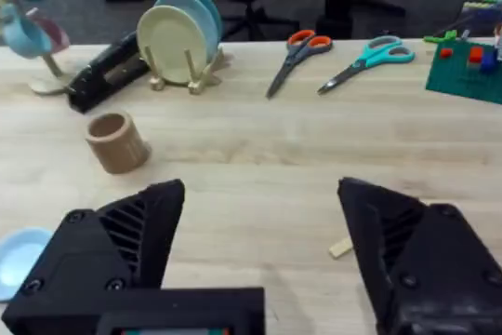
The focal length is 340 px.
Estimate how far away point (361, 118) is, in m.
0.474
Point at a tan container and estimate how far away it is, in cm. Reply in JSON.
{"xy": [119, 147], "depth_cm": 40.6}
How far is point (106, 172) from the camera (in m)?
0.438
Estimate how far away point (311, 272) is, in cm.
33.1
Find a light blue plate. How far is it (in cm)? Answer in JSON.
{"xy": [6, 266], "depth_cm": 35.3}
